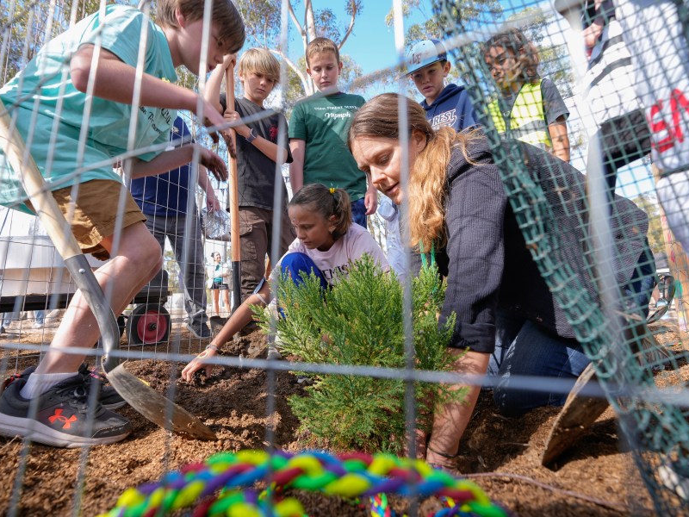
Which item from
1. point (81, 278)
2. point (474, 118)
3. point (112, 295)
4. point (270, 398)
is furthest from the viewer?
point (474, 118)

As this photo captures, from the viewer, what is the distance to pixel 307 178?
2775 millimetres

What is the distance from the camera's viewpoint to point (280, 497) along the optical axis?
0.86m

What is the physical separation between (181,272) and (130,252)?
145cm

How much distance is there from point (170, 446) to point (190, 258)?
7.77ft

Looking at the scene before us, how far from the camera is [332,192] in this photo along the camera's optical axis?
7.22ft

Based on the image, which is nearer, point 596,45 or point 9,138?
point 596,45

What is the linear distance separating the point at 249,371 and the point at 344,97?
1772 millimetres

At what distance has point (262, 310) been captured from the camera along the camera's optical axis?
1330 mm

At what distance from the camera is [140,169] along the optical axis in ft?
5.82

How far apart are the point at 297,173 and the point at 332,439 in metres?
1.91

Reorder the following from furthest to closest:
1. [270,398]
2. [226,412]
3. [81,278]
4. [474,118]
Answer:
[474,118] > [226,412] > [81,278] > [270,398]

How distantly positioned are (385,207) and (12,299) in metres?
2.25

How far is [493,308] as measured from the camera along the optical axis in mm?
1122

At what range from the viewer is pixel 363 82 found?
0.99 m

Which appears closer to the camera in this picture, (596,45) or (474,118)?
(596,45)

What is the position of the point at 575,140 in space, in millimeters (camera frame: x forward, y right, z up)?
(1023, 538, 276)

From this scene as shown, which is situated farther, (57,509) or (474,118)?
(474,118)

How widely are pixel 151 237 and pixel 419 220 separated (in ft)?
2.91

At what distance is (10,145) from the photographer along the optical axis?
3.93ft

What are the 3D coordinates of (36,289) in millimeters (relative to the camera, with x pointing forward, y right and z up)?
(3432, -2507, -256)

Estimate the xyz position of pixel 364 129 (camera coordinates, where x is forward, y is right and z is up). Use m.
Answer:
(1.35, 0.06, 0.40)

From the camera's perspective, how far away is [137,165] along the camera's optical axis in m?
1.77
